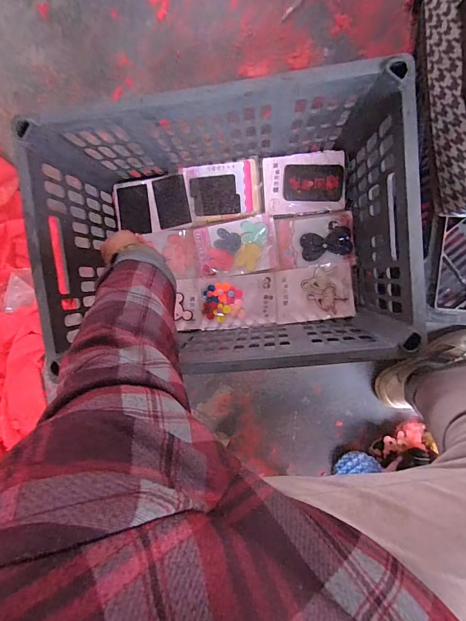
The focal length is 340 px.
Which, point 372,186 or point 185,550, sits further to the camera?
point 372,186

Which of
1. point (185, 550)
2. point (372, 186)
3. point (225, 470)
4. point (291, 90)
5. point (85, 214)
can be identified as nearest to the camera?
point (185, 550)

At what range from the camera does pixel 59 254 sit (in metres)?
0.479

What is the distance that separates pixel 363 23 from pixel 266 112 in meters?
0.376

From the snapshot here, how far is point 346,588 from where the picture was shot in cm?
18.9

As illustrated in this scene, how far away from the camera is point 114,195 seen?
2.114 feet

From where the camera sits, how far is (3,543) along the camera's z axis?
113 mm

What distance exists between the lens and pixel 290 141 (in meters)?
0.557

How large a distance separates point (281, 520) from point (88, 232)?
0.509 metres

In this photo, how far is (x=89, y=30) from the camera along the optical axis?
0.671 m

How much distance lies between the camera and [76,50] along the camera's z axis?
2.217ft

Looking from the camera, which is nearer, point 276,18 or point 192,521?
point 192,521

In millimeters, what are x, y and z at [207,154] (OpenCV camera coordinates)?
(-43, -258, 568)

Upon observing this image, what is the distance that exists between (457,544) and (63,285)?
50.6 centimetres

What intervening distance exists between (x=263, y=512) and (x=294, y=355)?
9.42 inches

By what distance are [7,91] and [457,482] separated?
963 mm

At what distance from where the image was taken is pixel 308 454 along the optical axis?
71.1cm

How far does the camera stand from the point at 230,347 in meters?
0.493

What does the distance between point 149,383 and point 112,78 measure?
2.210 feet

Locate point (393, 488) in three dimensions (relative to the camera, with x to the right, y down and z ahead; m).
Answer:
(0.140, 0.155, 0.300)

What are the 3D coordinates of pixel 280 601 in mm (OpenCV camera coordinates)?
(21, 128, 152)

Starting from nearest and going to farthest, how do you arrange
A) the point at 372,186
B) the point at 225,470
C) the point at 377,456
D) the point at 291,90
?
the point at 225,470
the point at 291,90
the point at 372,186
the point at 377,456

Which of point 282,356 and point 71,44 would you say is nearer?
point 282,356
